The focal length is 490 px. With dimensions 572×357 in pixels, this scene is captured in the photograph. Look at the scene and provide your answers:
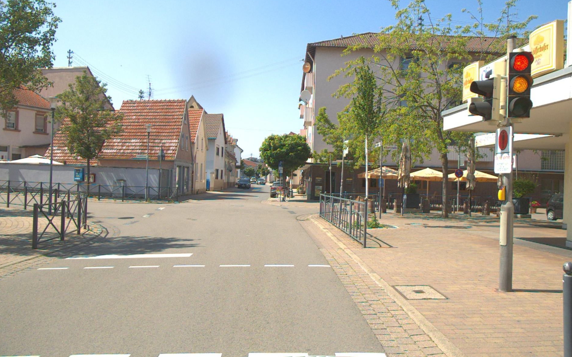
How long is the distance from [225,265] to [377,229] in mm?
6849

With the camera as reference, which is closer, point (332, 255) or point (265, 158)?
point (332, 255)

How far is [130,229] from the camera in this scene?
51.6ft

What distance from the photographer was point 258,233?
14.0 m

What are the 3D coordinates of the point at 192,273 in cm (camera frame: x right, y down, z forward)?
(-143, 140, 754)

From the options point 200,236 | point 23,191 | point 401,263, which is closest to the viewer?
point 401,263

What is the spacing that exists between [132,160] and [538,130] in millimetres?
31559

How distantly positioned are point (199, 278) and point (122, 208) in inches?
713

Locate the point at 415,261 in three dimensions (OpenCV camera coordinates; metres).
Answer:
(2.28, 1.40, 8.62)

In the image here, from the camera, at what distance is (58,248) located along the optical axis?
35.5 ft

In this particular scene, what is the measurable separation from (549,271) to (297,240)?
19.8 ft

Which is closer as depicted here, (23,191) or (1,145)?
(23,191)

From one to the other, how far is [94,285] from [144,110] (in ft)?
119

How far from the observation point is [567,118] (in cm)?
1040

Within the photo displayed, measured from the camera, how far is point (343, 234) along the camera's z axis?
13.1 meters

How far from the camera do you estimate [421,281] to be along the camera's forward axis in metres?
7.01

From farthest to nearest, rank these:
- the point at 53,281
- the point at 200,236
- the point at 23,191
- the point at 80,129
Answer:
the point at 23,191 → the point at 80,129 → the point at 200,236 → the point at 53,281

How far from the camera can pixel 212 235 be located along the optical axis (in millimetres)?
13433

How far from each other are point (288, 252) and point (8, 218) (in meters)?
12.9

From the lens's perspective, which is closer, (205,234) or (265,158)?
(205,234)

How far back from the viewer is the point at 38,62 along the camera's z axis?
12370 mm

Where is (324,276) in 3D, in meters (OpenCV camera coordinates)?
(0.59, 1.42, 7.44)

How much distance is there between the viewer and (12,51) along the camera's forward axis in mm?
11751
